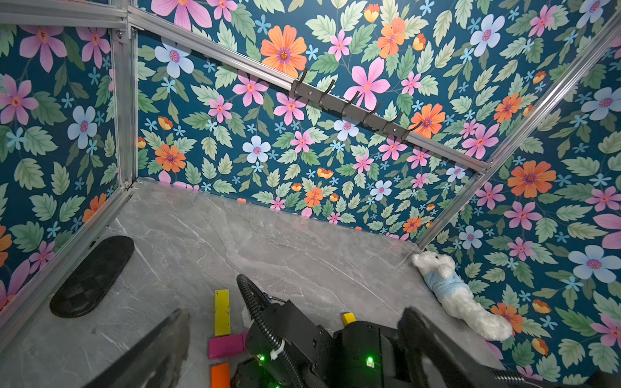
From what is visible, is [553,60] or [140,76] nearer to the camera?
[140,76]

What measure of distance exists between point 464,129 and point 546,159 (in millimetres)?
244

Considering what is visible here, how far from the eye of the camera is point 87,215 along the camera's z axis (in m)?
0.54

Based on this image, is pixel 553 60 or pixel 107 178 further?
pixel 553 60

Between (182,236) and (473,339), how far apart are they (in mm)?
902

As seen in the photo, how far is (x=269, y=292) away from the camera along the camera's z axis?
1.737 ft

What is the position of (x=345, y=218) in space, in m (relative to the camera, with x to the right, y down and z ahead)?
(0.183, 0.089, 0.883)

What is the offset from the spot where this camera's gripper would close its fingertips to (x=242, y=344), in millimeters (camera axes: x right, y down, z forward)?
(-109, 213, 314)

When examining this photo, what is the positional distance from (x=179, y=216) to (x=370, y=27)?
682 millimetres

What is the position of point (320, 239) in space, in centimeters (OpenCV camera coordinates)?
(6.9, 14.5, 76.3)

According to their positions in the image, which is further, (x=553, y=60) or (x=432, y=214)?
(x=432, y=214)

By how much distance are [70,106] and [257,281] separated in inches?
19.93

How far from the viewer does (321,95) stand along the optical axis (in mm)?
590

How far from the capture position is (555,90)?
2.203 ft

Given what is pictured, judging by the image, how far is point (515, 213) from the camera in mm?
727

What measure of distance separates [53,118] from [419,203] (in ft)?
3.51

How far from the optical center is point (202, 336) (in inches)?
16.05

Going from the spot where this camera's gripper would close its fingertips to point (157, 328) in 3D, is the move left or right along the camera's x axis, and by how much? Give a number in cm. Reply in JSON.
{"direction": "left", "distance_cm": 5.1}

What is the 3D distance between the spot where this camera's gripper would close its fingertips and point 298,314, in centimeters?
17.4

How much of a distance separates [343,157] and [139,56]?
0.60m

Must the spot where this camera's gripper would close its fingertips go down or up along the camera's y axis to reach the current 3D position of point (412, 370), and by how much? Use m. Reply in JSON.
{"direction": "down", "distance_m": 0.019}

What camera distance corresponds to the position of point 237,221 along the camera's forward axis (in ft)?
2.21

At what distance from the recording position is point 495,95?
0.68 m

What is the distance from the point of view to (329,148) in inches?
28.13

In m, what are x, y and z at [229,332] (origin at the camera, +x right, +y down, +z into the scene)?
(-0.136, 0.248, 0.418)

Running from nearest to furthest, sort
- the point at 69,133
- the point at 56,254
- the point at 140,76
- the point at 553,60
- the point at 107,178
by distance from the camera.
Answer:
the point at 69,133
the point at 56,254
the point at 140,76
the point at 107,178
the point at 553,60

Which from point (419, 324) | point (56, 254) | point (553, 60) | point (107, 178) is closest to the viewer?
point (419, 324)
